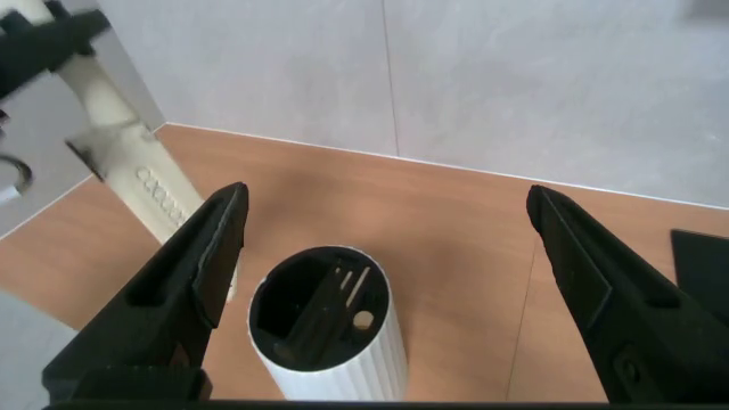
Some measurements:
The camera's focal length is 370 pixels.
Of point x=341, y=96 and point x=689, y=163, the one with the larger depth is point x=341, y=96.
Of point x=507, y=120 and point x=185, y=40, the one nearer the lens is point x=507, y=120.
Along the camera's viewing axis, point x=147, y=65 is 103.3 cm out.
From the lens, point x=726, y=313 is about 50.7 cm away.
The vector from point x=689, y=163 to point x=674, y=75 has a length of 16.4 cm.
The depth of point x=674, y=75 is 54.0 cm.
